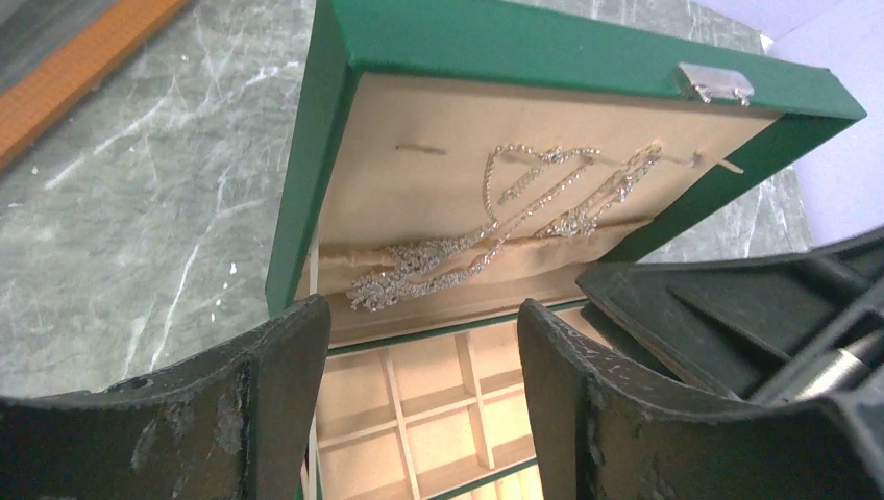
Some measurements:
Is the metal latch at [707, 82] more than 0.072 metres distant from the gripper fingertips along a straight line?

Yes.

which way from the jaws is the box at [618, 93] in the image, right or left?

Right.

